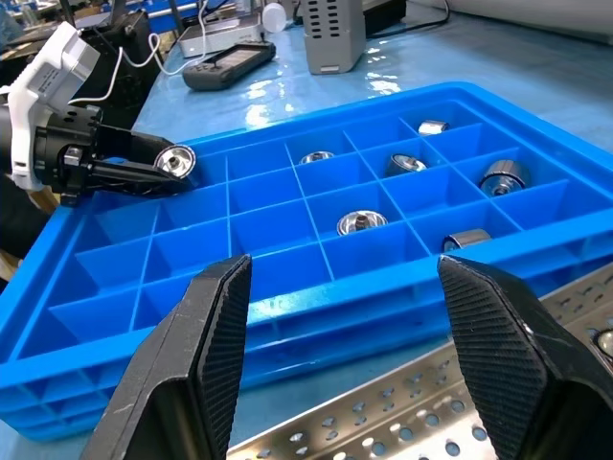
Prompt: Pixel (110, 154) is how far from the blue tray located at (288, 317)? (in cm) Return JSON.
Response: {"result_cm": 23.8}

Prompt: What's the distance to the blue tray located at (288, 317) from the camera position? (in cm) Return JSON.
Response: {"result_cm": 16.1}

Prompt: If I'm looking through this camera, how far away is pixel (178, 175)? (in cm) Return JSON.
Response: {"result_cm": 28.5}

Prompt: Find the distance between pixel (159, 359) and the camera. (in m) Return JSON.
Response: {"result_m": 0.064}

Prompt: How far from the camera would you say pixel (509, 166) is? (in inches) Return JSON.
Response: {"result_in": 9.9}

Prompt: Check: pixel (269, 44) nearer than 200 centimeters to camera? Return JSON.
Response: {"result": true}

